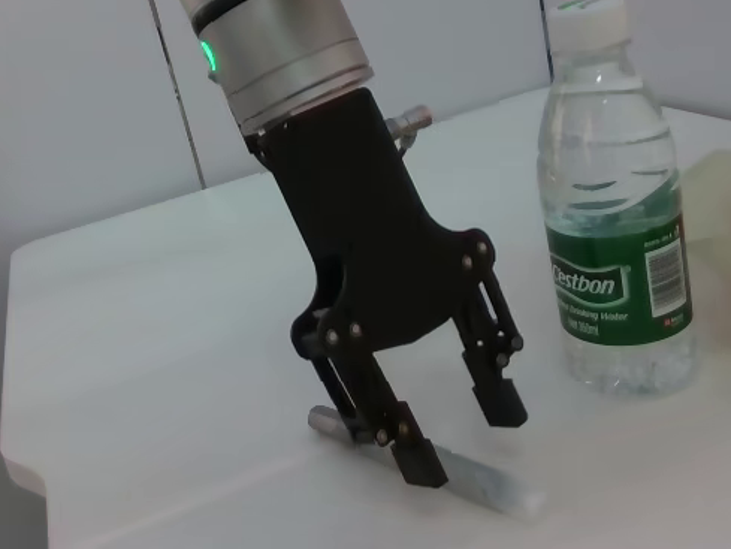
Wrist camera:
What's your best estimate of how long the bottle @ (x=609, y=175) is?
Maybe 17.6 centimeters.
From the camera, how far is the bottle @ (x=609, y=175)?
38.2 centimeters, roughly.
